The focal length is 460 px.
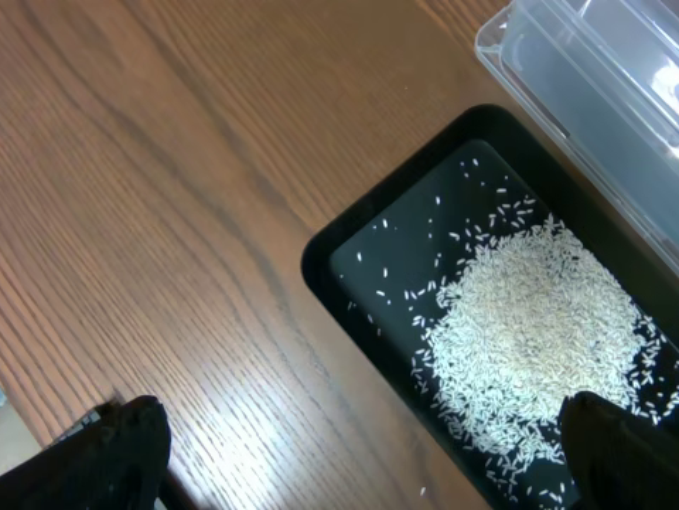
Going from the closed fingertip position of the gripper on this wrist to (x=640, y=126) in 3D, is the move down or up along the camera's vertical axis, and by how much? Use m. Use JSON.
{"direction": "up", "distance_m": 0.116}

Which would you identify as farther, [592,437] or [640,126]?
[640,126]

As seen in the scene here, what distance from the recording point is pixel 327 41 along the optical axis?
37.8cm

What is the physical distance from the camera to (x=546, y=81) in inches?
13.19

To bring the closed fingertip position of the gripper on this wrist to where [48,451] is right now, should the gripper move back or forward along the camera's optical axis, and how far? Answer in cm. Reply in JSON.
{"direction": "back", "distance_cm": 2.5}

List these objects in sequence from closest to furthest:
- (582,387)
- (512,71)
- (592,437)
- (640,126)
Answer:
(592,437)
(640,126)
(582,387)
(512,71)

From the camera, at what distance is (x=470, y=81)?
0.364m

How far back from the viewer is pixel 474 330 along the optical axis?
0.334m

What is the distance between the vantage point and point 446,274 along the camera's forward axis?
34.1 cm

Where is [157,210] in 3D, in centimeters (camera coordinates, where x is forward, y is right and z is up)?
(36.6, -14.2, 3.5)

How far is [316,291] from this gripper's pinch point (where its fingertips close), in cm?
25.2

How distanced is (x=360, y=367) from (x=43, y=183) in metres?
0.291

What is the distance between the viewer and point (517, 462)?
1.048 feet

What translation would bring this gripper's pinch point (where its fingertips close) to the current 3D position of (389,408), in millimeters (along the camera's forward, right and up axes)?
(237, 33, -78)

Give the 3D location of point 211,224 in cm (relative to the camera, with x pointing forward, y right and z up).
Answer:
(36.1, -9.9, 2.4)

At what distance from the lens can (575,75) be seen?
0.302 metres

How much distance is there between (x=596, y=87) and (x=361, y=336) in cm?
23.2

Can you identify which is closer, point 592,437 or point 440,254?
point 592,437

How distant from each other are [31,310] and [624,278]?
45.0 centimetres

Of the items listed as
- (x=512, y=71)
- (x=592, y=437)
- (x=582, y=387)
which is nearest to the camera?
(x=592, y=437)

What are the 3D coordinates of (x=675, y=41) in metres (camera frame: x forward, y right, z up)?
(0.317, 0.243, 0.154)

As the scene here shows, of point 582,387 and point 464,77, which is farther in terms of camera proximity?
point 464,77

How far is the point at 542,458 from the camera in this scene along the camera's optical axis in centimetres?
31.8

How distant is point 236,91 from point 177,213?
0.110m

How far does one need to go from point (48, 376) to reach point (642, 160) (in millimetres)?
455

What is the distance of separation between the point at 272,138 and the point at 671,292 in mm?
318

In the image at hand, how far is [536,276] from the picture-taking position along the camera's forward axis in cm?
33.6
